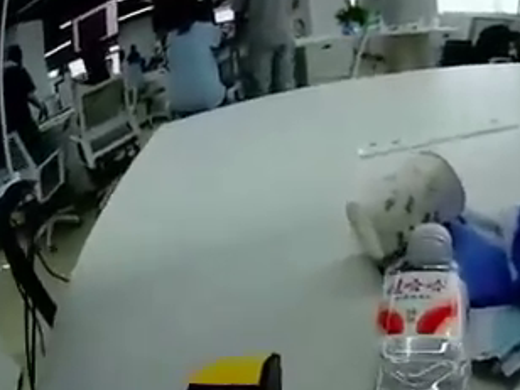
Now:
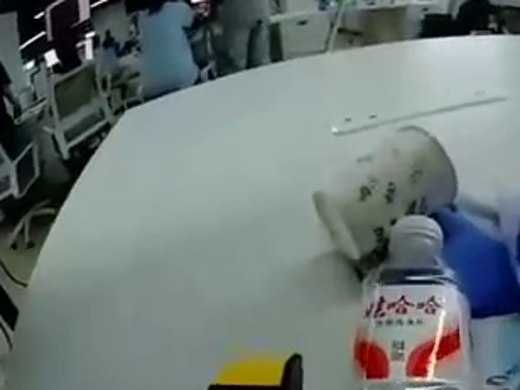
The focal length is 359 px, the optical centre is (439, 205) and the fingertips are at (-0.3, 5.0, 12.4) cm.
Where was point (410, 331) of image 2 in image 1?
[420, 302]
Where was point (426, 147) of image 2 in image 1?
[439, 169]
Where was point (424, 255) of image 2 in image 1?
[435, 253]
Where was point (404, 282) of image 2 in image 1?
[418, 269]
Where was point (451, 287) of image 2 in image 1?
[454, 274]
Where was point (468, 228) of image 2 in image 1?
[475, 238]
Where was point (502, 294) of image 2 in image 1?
[498, 288]
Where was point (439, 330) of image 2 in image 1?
[442, 303]
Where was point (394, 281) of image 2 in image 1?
[411, 268]
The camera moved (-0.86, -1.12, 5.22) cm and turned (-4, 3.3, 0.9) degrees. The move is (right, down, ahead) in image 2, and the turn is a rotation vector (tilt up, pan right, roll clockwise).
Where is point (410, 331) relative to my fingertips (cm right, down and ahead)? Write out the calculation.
Same point in image 1: (420, 302)
Lens distortion: small
With the camera's turn undone = (420, 302) rotated by (4, -3.3, -0.9) degrees = (401, 276)
Disparity in y = 276 - 331 = -55 px
Pixels from centre = 276 - 205 = 71 px
Depth = (focal length * move down - pixels from centre * move ahead) / disparity = (359 * (-1.12) - 71 * 5.22) / (-55) = (-402.08 - 370.62) / (-55) = -772.7 / (-55) = 14.0 cm
Right of the camera ≈ -1.2 cm
Down from the camera ≈ 5.2 cm
From the fingertips = (right, down, depth) - fingertips = (-1.2, 5.2, 14.0) - (-0.3, 5.0, 12.4) = (-0.9, 0.2, 1.6) cm
Between the fingers? no
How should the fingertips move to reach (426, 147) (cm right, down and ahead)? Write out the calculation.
Same point in image 1: (439, 169)
Lens distortion: small
With the camera's turn undone = (439, 169) rotated by (4, -3.3, -0.9) degrees = (417, 144)
Disparity in x = 417 - 426 = -9 px, too small to triangulate
Estimated depth ≈ 23.0 cm
Right of the camera = (x - centre x) * depth / focal length = (426 - 439) * 23.0 / 359 = -0.8 cm
Down from the camera = (y - centre y) * depth / focal length = (147 - 205) * 23.0 / 359 = -3.7 cm
From the fingertips = (right, down, depth) - fingertips = (-0.8, -3.7, 23.0) - (-0.3, 5.0, 12.4) = (-0.5, -8.7, 10.6) cm
Between the fingers? no
